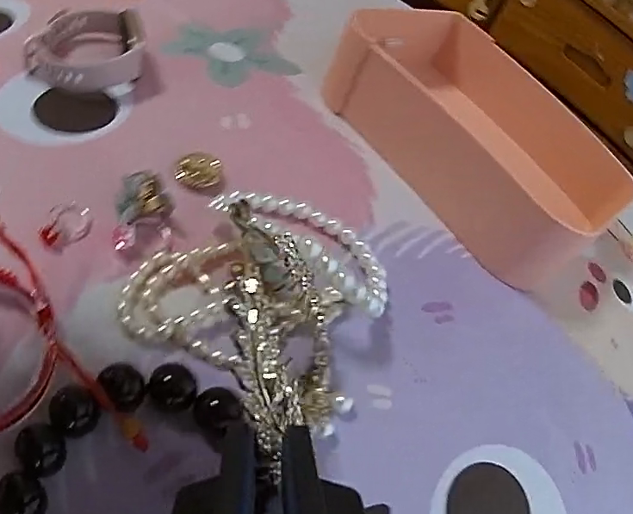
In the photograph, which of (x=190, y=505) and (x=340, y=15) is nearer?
(x=190, y=505)

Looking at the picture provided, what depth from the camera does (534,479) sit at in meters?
0.183

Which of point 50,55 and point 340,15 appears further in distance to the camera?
point 340,15

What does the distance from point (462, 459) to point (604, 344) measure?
0.125 metres

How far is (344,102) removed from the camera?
0.278m

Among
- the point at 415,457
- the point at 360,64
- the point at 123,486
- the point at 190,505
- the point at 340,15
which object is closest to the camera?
the point at 190,505

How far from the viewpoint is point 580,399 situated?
21.8cm

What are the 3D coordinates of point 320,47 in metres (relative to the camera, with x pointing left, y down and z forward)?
(-0.005, -0.140, 0.333)

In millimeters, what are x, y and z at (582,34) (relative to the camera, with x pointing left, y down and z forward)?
(-423, -356, 703)

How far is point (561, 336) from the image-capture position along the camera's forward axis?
23.9 cm

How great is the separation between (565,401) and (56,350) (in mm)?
209

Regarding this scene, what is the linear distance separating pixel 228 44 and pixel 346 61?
7.9cm

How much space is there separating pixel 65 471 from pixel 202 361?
0.189 feet

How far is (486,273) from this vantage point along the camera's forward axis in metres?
0.245

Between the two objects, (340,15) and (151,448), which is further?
(340,15)

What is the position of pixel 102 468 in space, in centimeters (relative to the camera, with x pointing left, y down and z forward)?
(6.1, 6.1, 13.4)

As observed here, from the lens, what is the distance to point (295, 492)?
3.62 inches

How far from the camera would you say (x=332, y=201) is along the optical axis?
0.238 m

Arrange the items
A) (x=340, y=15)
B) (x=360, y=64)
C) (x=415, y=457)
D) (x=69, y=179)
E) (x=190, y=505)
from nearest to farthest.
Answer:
(x=190, y=505)
(x=415, y=457)
(x=69, y=179)
(x=360, y=64)
(x=340, y=15)

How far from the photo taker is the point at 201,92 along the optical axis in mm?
259

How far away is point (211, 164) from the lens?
223 mm

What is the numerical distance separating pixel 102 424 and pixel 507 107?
1.029 feet

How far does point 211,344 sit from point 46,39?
7.43 inches
